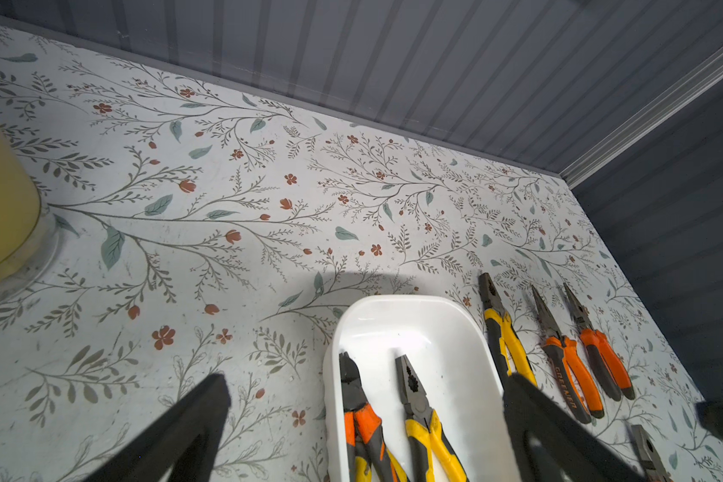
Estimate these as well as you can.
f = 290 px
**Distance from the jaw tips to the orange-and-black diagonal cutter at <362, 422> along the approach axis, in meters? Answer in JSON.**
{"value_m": 0.079}

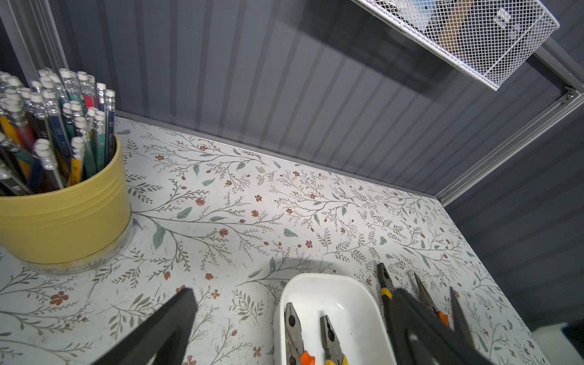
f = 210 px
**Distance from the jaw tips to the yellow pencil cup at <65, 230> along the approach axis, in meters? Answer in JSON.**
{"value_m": 0.093}

